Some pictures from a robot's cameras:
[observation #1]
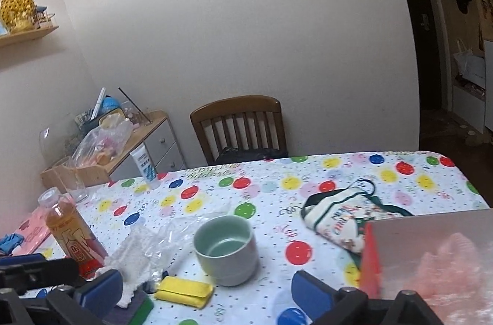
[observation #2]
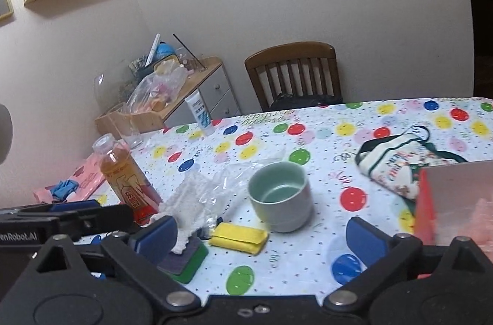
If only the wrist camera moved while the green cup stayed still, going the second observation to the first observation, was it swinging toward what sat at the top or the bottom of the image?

the top

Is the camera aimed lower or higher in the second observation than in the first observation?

lower

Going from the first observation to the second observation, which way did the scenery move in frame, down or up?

up

